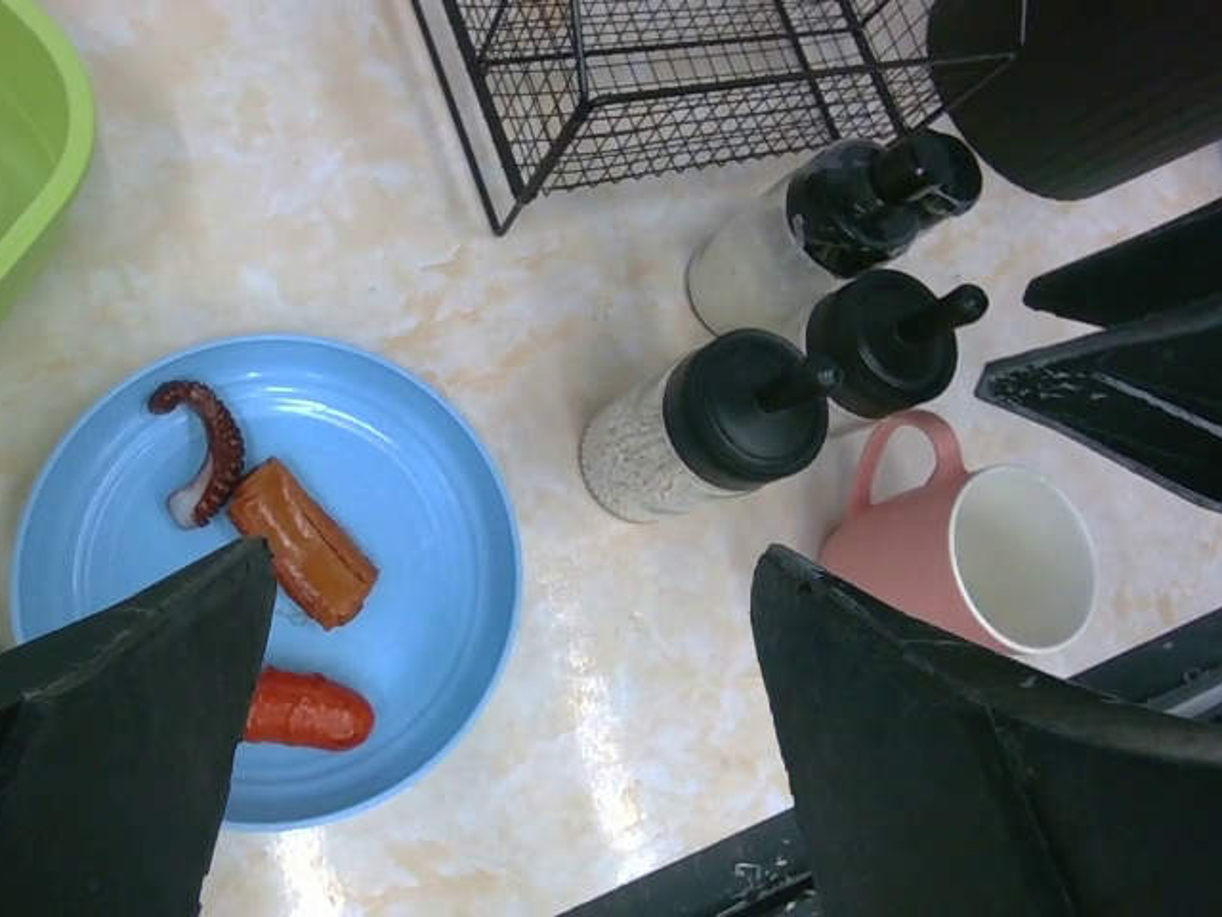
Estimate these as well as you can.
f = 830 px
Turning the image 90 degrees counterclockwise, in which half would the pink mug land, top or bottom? top
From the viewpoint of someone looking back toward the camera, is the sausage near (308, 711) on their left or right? right
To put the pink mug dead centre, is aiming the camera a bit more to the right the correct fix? yes
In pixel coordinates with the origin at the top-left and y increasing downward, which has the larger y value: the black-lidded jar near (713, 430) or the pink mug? the pink mug
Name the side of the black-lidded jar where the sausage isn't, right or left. right
